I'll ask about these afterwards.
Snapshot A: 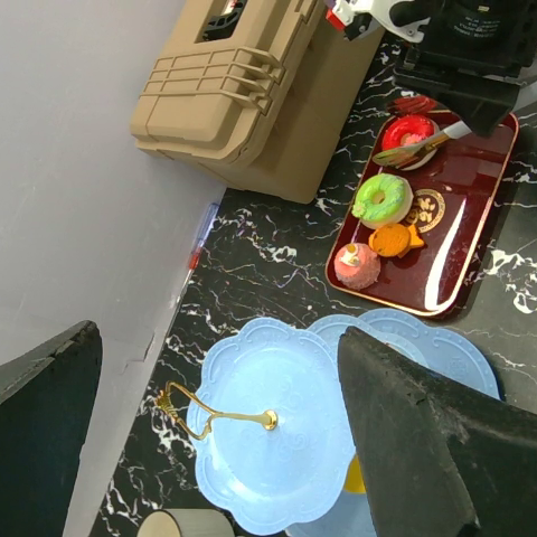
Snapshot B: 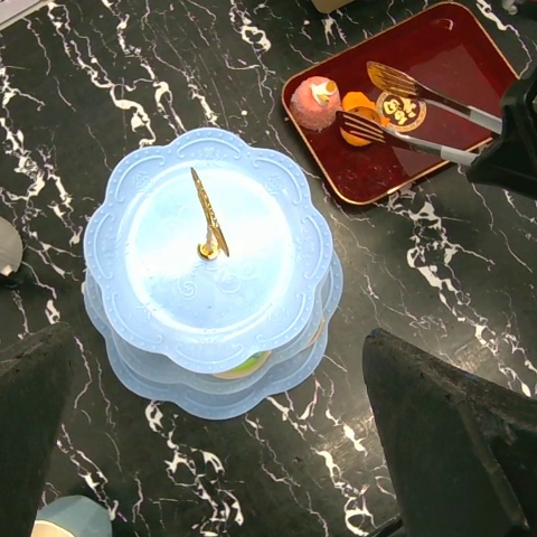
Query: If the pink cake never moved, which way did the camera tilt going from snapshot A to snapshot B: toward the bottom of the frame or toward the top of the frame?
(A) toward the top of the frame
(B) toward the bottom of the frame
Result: (B)
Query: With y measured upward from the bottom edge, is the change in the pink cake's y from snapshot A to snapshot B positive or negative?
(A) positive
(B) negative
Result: (A)
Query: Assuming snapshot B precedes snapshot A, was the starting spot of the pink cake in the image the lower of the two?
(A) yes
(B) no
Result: (B)
